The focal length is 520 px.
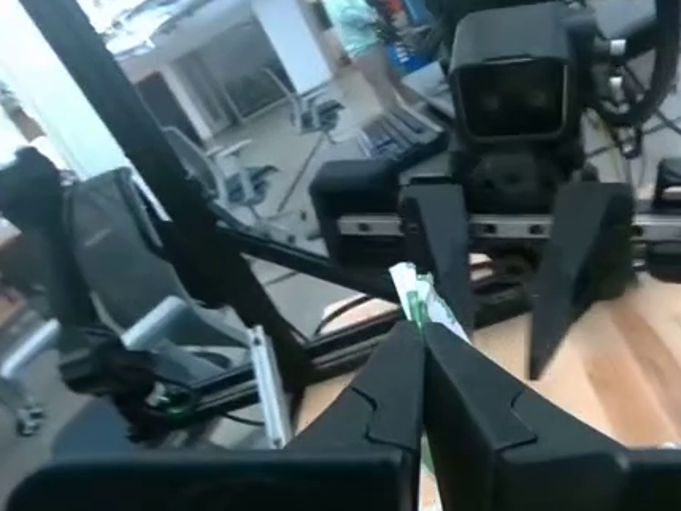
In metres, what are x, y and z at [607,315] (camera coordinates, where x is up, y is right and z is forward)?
(-0.061, 0.272, 0.507)

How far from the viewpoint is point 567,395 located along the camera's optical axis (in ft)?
1.477

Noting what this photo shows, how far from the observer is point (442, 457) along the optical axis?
84 mm

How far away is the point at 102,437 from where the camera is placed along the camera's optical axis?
1405 mm

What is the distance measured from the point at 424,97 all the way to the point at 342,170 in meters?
0.973

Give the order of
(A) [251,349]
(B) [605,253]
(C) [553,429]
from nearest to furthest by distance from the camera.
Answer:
(C) [553,429] → (B) [605,253] → (A) [251,349]

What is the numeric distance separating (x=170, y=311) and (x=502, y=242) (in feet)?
3.819

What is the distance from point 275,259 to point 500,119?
0.391m

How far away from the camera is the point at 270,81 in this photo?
4614mm

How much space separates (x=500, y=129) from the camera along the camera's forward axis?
0.220m

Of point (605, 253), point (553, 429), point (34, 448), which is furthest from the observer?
point (34, 448)

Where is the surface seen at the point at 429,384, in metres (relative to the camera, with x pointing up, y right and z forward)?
(-0.022, 0.015, 0.086)

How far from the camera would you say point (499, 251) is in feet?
0.810

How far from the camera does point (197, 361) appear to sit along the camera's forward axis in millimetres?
1397

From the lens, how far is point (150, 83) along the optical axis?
447.9 cm

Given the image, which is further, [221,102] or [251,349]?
[221,102]

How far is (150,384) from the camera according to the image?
718 millimetres

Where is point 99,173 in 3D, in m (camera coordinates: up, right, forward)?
(0.225, -0.661, 1.457)

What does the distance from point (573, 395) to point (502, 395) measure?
1.417 feet

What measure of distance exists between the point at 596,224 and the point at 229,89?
473.5 centimetres

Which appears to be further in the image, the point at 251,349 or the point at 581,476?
the point at 251,349

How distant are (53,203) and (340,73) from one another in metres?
4.269

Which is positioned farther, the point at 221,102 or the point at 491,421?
the point at 221,102
